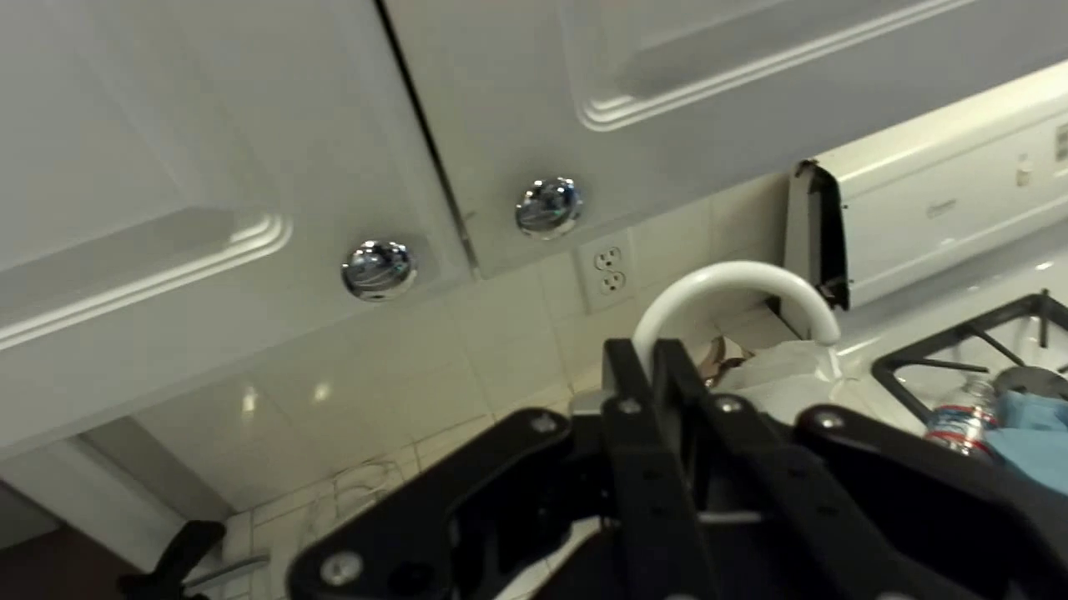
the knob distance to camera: 26.5 centimetres
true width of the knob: 3.0 centimetres
